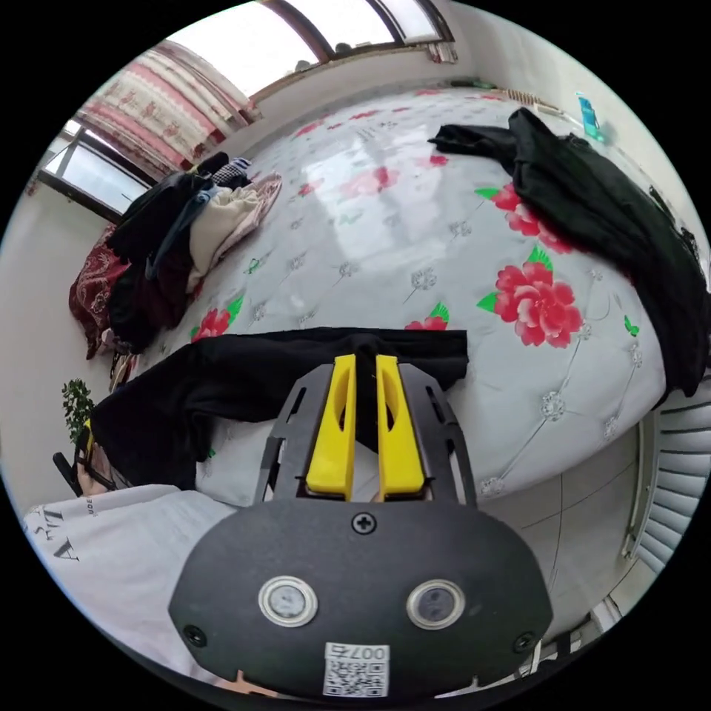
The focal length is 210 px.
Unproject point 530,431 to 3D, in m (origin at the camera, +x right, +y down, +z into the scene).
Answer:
(0.207, 0.083, 0.184)

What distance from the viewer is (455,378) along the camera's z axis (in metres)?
0.229

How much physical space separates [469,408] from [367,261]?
0.899 feet

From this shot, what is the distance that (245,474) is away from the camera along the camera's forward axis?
311 millimetres

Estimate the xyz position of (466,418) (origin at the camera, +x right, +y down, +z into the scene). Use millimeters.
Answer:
(133, 68, 220)

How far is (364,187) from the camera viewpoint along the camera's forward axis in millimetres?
388

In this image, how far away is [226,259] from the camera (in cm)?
54.0

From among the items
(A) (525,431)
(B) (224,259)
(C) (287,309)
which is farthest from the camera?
(B) (224,259)

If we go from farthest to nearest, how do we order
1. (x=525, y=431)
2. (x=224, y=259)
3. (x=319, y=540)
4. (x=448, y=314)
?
(x=224, y=259), (x=448, y=314), (x=525, y=431), (x=319, y=540)

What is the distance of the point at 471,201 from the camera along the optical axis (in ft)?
0.931

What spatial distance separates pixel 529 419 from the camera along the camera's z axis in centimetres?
18.8

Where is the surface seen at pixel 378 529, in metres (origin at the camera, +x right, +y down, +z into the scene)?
(0.006, 0.043, 0.042)

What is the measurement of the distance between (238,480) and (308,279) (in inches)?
15.80

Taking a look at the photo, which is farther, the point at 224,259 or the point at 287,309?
the point at 224,259

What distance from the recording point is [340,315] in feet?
1.050

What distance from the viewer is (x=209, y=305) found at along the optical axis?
1.663 feet

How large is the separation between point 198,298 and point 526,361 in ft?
2.761

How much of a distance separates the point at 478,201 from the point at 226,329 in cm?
60.5

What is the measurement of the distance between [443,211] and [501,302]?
207mm

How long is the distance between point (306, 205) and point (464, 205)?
386 mm

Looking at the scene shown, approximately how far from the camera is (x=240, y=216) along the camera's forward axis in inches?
19.38

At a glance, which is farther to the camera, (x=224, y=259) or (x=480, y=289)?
(x=224, y=259)

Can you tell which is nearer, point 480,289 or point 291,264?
point 480,289
